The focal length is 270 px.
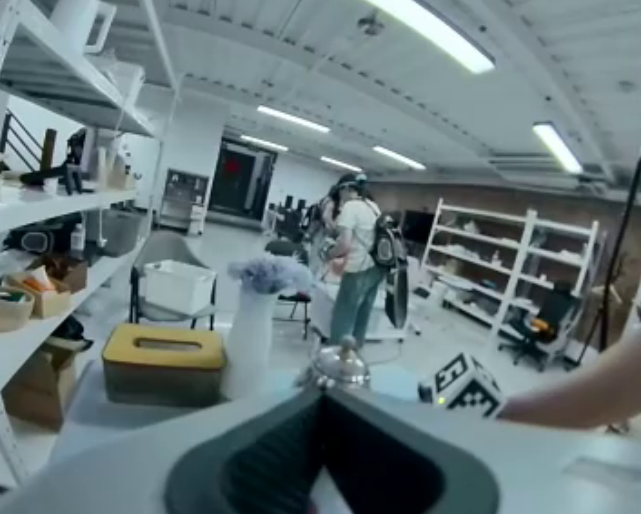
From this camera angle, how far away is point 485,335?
363.3 centimetres

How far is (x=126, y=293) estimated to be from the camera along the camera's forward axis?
1861 millimetres

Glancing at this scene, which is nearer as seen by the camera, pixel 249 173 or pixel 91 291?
pixel 91 291

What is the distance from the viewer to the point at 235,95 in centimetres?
396.2

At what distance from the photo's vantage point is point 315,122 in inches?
162.81

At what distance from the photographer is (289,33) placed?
2.357 m

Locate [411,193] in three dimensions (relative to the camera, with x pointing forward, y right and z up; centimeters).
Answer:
(550.7, 190.6, 133.2)

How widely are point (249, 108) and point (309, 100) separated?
3.402 ft

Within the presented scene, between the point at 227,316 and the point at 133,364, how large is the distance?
6.821ft

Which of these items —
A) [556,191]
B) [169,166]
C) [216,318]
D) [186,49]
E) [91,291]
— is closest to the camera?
[91,291]

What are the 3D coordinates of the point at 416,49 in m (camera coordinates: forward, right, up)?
(2.165, 0.928, 1.979)

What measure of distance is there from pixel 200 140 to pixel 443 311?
511.2 cm

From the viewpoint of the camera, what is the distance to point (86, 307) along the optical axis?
1475mm

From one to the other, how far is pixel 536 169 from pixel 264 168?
4.400 m

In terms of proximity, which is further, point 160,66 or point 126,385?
point 160,66

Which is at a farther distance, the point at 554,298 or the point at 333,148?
the point at 333,148

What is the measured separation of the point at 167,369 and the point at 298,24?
3033 mm

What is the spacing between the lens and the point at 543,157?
3220mm

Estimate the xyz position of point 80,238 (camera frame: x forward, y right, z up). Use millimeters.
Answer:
(1039, -1130, 83)

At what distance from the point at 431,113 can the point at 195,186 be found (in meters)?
4.000

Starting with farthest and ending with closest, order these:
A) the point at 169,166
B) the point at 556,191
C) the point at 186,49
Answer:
the point at 169,166 → the point at 556,191 → the point at 186,49

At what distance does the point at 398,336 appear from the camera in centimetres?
279.8

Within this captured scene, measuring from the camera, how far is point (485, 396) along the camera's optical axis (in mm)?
262
